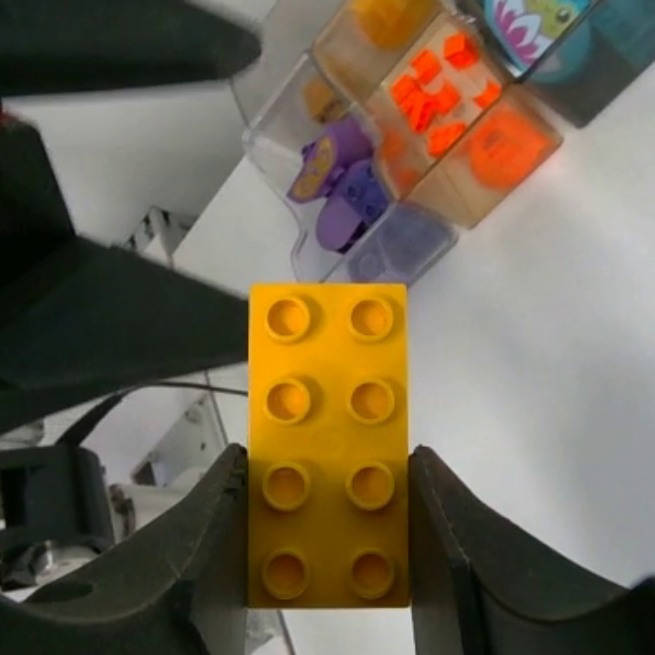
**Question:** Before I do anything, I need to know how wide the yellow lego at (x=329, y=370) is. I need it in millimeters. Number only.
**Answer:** 31

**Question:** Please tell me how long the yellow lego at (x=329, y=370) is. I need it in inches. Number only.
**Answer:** 2.4

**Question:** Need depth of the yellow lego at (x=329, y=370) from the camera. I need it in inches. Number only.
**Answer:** 5.3

